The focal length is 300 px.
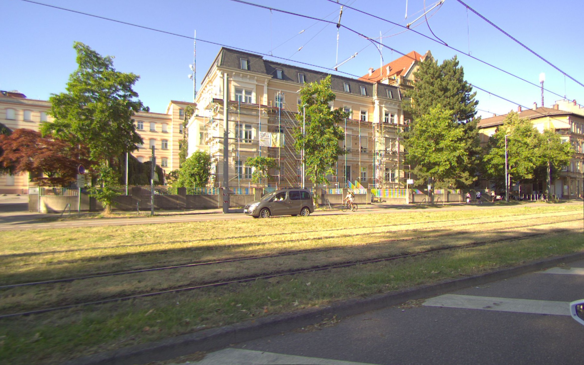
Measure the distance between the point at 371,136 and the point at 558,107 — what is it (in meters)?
54.4

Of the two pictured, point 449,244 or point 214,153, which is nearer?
point 449,244

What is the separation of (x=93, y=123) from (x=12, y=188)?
59931 millimetres

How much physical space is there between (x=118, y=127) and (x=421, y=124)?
1146 inches

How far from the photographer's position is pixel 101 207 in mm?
22732

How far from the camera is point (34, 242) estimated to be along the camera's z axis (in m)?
8.74

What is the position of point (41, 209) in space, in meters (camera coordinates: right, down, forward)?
(-18.25, 1.70, 21.64)

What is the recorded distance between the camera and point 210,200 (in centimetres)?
2661

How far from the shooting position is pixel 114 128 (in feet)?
59.0

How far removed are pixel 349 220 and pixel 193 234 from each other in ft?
24.6

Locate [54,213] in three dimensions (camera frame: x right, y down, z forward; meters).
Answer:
(-15.00, 1.72, 18.77)

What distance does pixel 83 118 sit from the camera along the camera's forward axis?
58.1ft

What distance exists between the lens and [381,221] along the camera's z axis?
47.2 ft

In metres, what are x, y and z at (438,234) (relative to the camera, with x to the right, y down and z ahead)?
(4.91, 1.65, 10.22)

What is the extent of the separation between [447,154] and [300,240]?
27.6 meters

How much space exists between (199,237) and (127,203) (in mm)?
17534

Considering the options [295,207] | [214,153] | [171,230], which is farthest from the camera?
[214,153]

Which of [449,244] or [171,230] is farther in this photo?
[171,230]

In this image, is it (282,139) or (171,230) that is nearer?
(171,230)

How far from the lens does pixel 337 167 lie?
144ft

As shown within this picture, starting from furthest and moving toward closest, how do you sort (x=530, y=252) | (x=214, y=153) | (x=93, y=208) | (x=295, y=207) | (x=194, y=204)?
(x=214, y=153), (x=194, y=204), (x=93, y=208), (x=295, y=207), (x=530, y=252)

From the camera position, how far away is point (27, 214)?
19617 millimetres

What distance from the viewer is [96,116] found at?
1708cm
